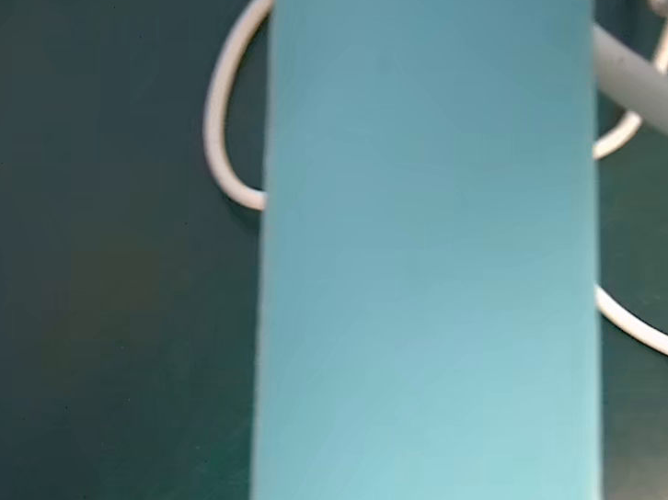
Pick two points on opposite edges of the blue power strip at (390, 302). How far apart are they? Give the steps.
True size ~ 3.6 cm
Edge pixels: (259, 302), (593, 302)
Size in the image = 593 - 259 = 334 px
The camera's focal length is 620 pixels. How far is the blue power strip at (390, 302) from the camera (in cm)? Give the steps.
Distance from the camera = focal length * true size / size in the image = 620 * 3.6 / 334 = 6.7 cm
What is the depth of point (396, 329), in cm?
6.5
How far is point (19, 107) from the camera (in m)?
0.254
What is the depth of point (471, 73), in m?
0.068
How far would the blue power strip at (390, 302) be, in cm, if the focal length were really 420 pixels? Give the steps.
Distance from the camera = focal length * true size / size in the image = 420 * 3.6 / 334 = 4.5 cm
